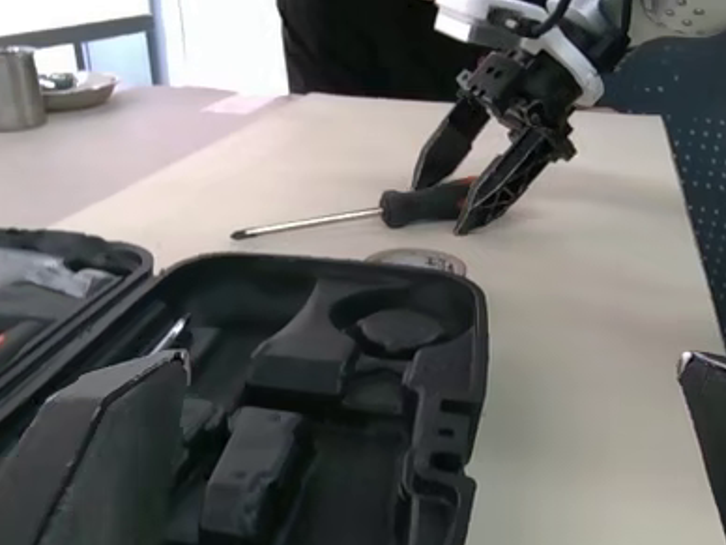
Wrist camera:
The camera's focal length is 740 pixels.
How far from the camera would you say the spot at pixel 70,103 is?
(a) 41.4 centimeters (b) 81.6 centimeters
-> (b)
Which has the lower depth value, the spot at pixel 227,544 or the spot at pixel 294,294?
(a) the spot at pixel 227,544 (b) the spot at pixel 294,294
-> (a)
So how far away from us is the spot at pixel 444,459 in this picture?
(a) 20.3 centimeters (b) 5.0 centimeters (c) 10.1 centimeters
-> (a)
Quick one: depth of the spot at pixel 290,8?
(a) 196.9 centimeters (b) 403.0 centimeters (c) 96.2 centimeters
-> (c)
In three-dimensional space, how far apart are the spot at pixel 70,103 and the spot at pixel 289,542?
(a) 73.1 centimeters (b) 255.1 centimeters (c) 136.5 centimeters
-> (a)
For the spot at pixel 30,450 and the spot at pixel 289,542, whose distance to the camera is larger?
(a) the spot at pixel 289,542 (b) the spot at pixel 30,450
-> (a)
